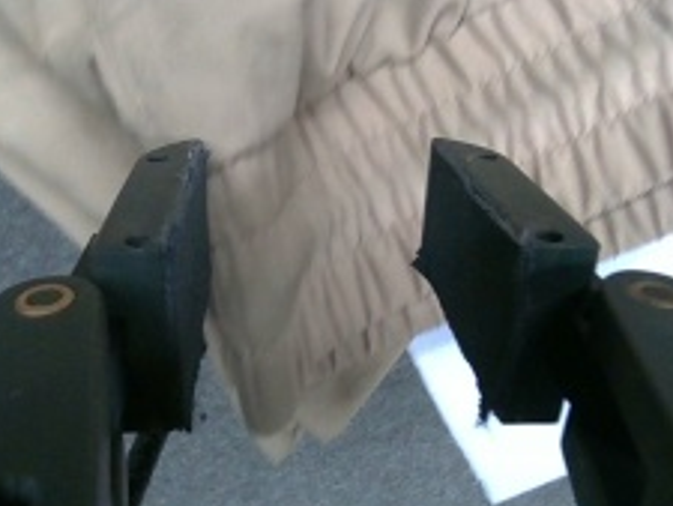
For the spot at pixel x=270, y=498 and the spot at pixel x=79, y=294, which is farther from the camera? -> the spot at pixel x=270, y=498
Length of the straight line joining the spot at pixel x=79, y=294 and the spot at pixel x=264, y=483 in cm? -> 102.3cm
Find the distance between the spot at pixel x=264, y=483 and the camera. Report lengths in cm. -> Roughly 103.0cm from the viewpoint.
Going by depth from the camera, is the spot at pixel x=518, y=447 the nearer one relative to the spot at pixel x=363, y=447? Write 1 for yes and 0 for no. -> 1
Of the spot at pixel x=584, y=285 and the spot at pixel x=438, y=342, which is a longer way from the camera? -> Farther: the spot at pixel x=438, y=342
